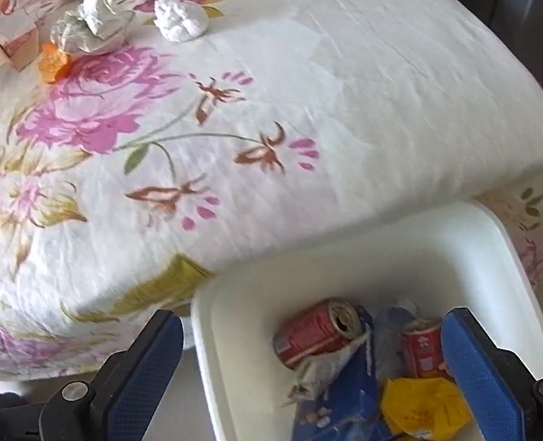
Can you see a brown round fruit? no
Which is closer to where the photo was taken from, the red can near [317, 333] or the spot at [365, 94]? the spot at [365, 94]
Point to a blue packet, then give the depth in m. [348, 412], 0.280 m
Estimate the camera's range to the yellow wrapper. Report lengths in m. 0.320 m
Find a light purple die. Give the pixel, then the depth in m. not found
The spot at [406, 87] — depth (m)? 0.234 m
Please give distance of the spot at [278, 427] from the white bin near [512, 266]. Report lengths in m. 0.240 m
